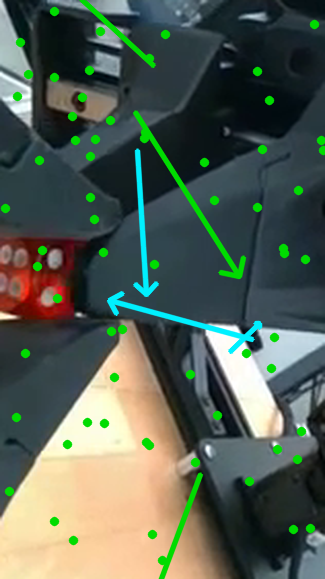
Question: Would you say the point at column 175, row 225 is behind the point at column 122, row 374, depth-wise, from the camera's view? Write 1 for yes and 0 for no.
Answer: 0

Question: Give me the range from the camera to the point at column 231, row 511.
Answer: ~46.6 centimeters

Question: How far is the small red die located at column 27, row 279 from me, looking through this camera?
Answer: ~10.8 centimeters

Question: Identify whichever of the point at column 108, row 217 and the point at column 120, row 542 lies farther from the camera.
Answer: the point at column 120, row 542

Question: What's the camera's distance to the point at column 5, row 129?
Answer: ~6.8 centimeters

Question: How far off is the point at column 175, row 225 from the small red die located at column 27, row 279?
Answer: ~2.9 centimeters

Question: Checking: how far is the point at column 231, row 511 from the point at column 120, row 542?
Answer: ~9.7 centimeters

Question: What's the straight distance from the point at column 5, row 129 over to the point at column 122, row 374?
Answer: ~43.8 centimeters

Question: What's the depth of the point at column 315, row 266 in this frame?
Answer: ~14.4 centimeters

